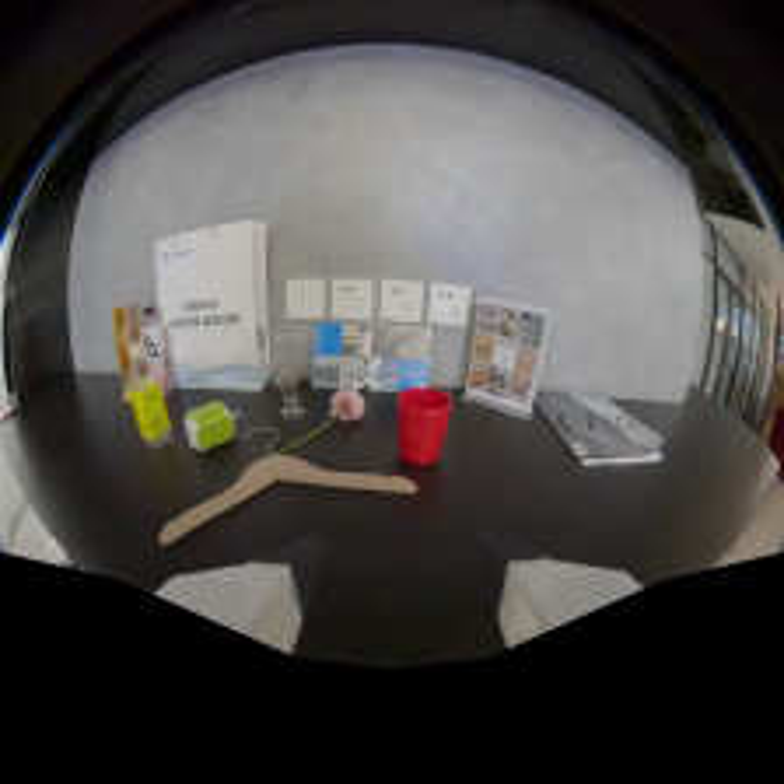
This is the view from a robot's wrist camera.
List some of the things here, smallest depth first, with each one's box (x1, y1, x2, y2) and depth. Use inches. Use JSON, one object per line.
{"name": "yellow labeled bottle", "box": [122, 343, 172, 448], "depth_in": 13.7}
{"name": "wooden clothes hanger", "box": [158, 455, 416, 546], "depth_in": 14.4}
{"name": "red cup", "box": [399, 388, 452, 466], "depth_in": 14.7}
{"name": "white bottle", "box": [140, 304, 172, 396], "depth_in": 18.9}
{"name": "magazine", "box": [536, 392, 665, 466], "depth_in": 19.4}
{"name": "clear glass goblet", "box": [273, 332, 308, 420], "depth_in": 19.8}
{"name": "pink flower", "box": [329, 388, 364, 424], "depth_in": 20.3}
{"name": "magazine", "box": [466, 298, 550, 420], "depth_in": 21.9}
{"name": "white wall socket", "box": [287, 280, 326, 318], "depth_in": 23.9}
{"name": "white wall socket", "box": [382, 280, 424, 322], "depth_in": 24.0}
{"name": "white wall socket", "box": [332, 280, 371, 318], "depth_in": 24.0}
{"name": "white wall socket", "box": [427, 284, 472, 326], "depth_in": 24.2}
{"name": "magazine", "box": [312, 322, 430, 392], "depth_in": 25.0}

